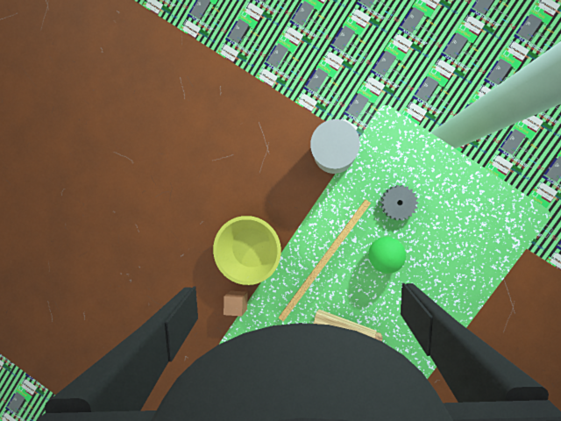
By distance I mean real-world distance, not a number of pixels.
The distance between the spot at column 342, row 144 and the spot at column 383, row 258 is 14.2 centimeters.
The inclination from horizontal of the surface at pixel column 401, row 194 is 0°.
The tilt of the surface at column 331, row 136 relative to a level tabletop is 0°.
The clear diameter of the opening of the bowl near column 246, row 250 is 8.0 centimeters.
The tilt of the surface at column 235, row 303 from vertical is 90°.
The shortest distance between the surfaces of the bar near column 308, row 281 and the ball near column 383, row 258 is 3.2 centimeters.
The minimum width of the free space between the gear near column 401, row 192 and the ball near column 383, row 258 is 2.3 centimeters.
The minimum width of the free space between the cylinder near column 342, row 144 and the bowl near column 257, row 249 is 9.8 centimeters.
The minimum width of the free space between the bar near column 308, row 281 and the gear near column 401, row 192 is 1.3 centimeters.
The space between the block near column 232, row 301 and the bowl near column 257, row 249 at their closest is 1.9 centimeters.
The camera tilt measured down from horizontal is 80°.
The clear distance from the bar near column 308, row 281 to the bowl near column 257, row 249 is 4.5 centimeters.
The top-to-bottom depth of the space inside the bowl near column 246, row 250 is 2.2 centimeters.
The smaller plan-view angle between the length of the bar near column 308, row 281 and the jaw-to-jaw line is 53°.
